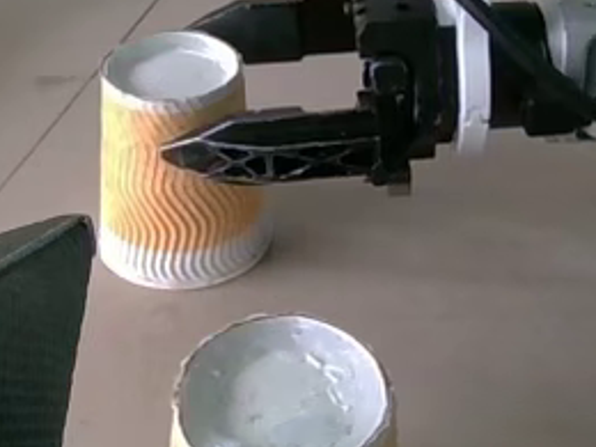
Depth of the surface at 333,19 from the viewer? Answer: 37.2 cm.
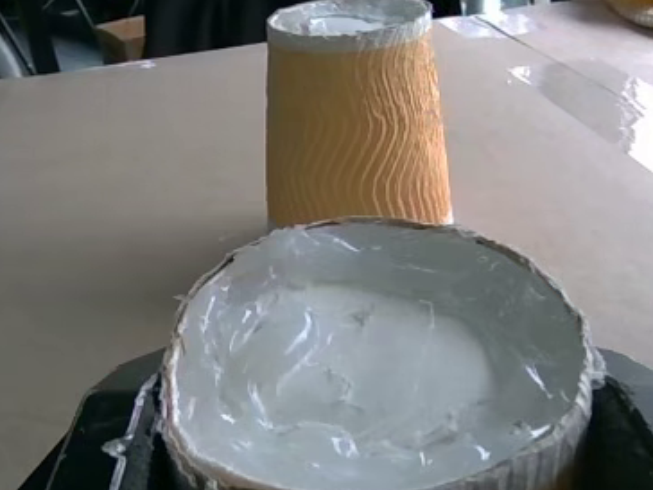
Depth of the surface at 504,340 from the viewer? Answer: 8.5 cm.
